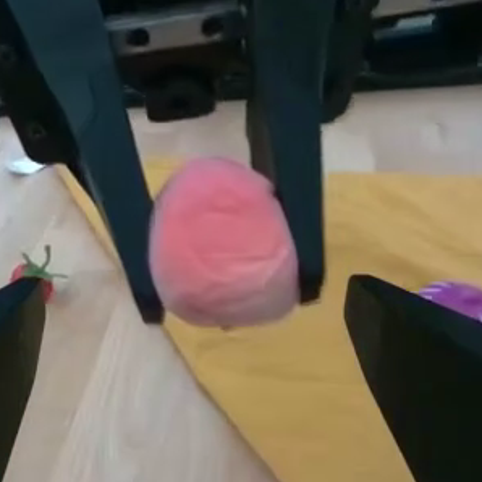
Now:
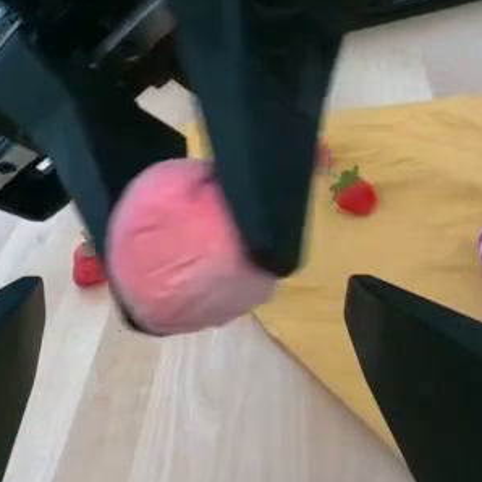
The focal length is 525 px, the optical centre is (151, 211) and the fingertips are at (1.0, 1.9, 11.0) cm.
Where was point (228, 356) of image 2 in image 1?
[153, 398]
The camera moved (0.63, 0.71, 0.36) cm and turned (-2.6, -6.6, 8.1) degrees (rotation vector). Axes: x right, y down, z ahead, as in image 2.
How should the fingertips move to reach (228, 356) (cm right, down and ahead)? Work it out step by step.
Match in image 1: (153, 398)
Lens distortion: small, but the parallax is too slight for a reliable depth
Depth ≈ 31.1 cm
Right of the camera = (x − centre x) × depth ÷ focal length = (228 − 151) × 31.1 ÷ 525 = 4.6 cm
Down from the camera = (y − centre y) × depth ÷ focal length = (356 − 211) × 31.1 ÷ 525 = 8.6 cm
Offset = (right, down, depth) − fingertips = (4.6, 8.6, 31.1) − (1.0, 1.9, 11.0) = (3.6, 6.7, 20.1) cm
Is that point where the fingertips would close? no
